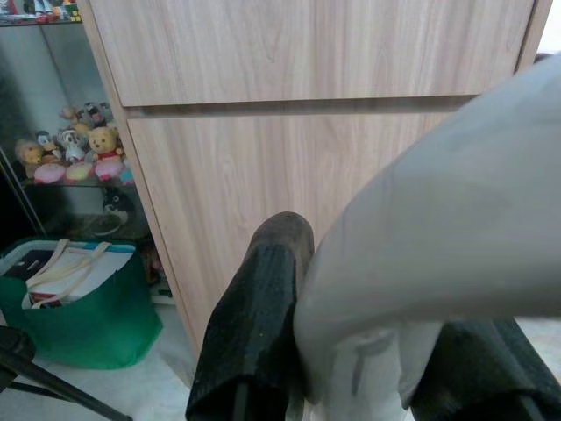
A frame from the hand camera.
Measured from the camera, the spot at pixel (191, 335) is 0.822 metres away.
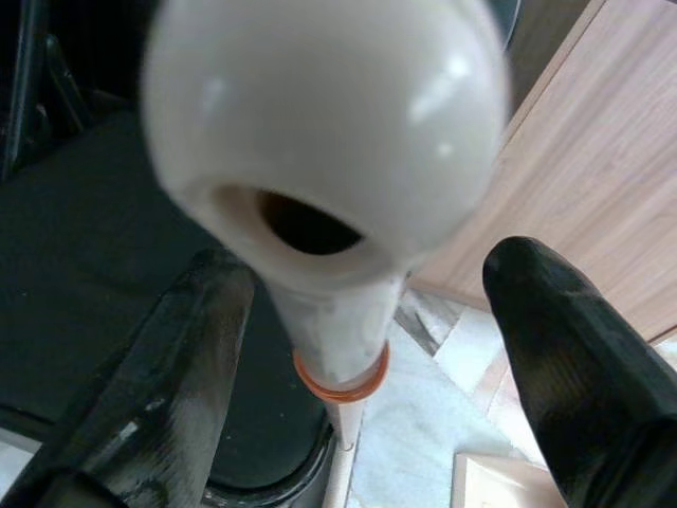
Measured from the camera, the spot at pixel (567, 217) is 0.743 metres away.
